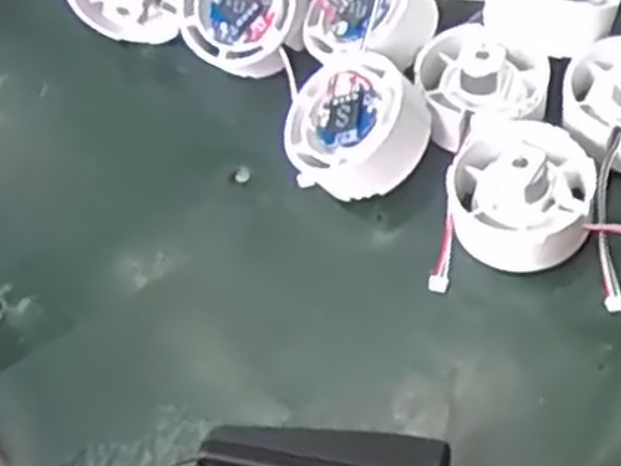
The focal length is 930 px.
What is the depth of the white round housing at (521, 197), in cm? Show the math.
Endpoints: (521, 120), (521, 274)
Real span ≈ 5.9 cm
Span in the image = 274 − 120 = 154 px
Depth = focal length × real span ÷ span in the image = 930 × 5.9 ÷ 154 = 35.6 cm
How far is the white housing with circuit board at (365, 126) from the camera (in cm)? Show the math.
Endpoints: (357, 51), (357, 201)
Real span ≈ 6.0 cm
Span in the image = 201 − 51 = 150 px
Depth = focal length × real span ÷ span in the image = 930 × 6.0 ÷ 150 = 37.2 cm
